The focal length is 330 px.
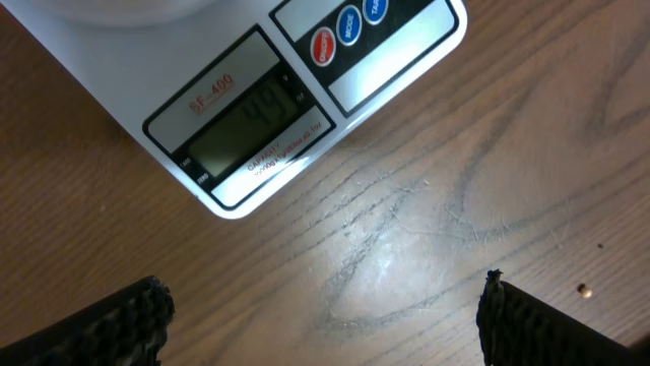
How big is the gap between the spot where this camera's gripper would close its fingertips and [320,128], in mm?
84

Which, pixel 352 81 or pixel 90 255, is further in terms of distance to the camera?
pixel 90 255

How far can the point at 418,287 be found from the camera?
0.200 metres

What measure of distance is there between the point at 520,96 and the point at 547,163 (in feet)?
0.142

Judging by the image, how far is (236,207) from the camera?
0.527ft

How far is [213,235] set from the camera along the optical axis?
0.180 metres

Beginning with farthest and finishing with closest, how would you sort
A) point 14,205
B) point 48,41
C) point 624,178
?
point 624,178, point 14,205, point 48,41

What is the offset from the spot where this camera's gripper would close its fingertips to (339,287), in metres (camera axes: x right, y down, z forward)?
(0.008, 0.028, 0.100)

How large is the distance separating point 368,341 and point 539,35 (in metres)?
0.199

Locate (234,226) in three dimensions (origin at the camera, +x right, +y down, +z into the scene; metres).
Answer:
(-0.051, 0.023, 0.180)

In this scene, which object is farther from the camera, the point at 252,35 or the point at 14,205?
the point at 14,205

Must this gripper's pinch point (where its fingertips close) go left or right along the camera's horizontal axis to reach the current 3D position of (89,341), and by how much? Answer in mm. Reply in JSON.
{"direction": "left", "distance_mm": 48}

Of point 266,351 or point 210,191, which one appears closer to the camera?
point 210,191

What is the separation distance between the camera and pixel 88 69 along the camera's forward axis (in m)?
0.134

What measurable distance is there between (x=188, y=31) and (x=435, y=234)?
0.162 m

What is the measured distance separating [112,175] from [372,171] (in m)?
0.135

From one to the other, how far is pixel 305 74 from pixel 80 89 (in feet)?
0.356

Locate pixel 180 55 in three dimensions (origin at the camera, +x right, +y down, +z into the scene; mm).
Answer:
(-61, -53, 136)

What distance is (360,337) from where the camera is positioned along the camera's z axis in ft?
0.672

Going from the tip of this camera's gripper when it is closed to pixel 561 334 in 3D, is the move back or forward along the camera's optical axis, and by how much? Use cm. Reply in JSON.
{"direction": "back", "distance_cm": 2.8}

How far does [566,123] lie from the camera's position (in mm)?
183

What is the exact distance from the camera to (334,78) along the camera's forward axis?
14.9 cm

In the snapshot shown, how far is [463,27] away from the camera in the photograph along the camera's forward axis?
0.151m

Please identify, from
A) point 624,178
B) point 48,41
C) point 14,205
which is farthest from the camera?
point 624,178

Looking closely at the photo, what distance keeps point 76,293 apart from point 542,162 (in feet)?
0.892

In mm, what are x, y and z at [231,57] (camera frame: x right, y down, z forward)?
(-41, -53, 139)

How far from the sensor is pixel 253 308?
193 mm
